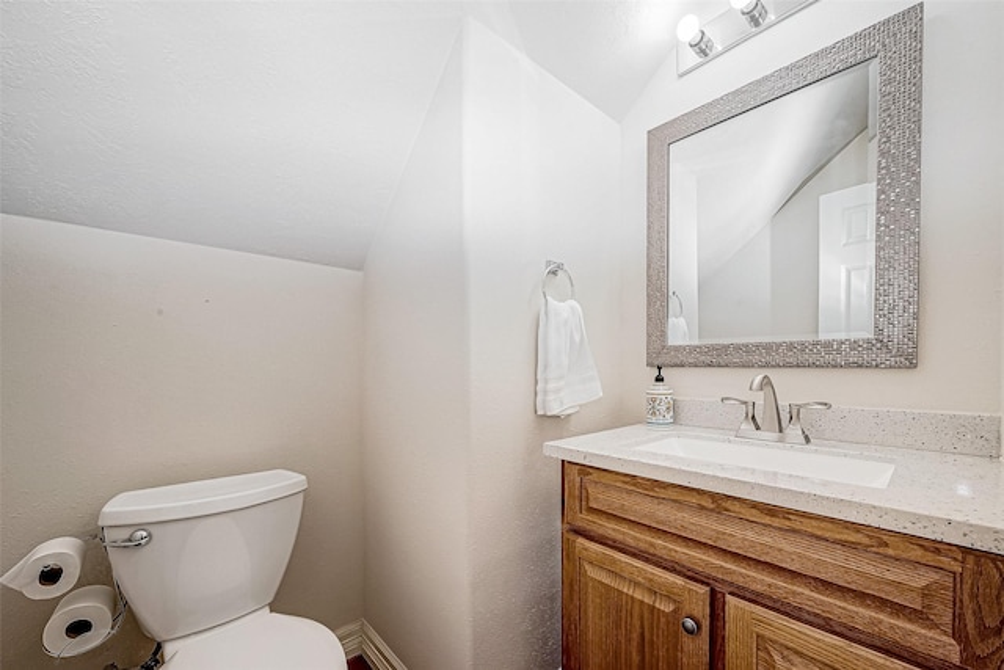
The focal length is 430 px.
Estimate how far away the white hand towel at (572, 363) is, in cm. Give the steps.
Edge pixels: (569, 299), (569, 414)
True span ≈ 34.4 cm
Apparent span = 414 − 299 = 115 px
Depth = focal length × true span ÷ apparent span = 430 × 34.4 ÷ 115 = 128.6 cm
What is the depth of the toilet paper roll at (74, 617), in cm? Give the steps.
Edge pixels: (44, 628), (112, 627)
True span ≈ 16.4 cm
Apparent span = √((112 − 44)² + (628 − 627)²) = 68 px
Depth = focal length × true span ÷ apparent span = 430 × 16.4 ÷ 68 = 103.7 cm
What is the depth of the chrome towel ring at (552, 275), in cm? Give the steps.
Edge pixels: (547, 260), (547, 297)
True span ≈ 11.9 cm
Apparent span = 297 − 260 = 37 px
Depth = focal length × true span ÷ apparent span = 430 × 11.9 ÷ 37 = 138.3 cm
